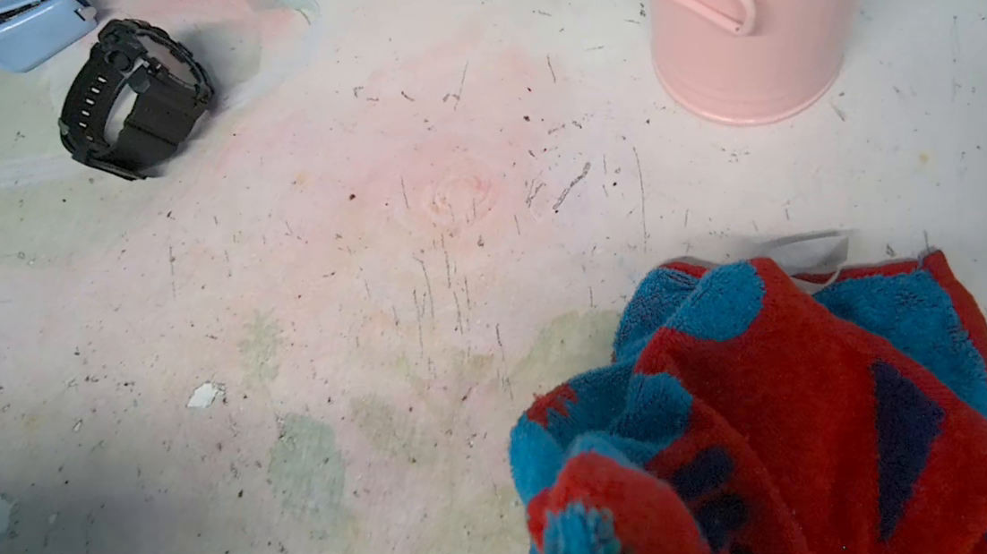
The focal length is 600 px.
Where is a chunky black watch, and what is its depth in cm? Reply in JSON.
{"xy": [139, 60], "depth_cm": 31.0}
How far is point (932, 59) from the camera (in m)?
0.29
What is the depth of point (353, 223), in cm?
30.3
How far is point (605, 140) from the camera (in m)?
0.30
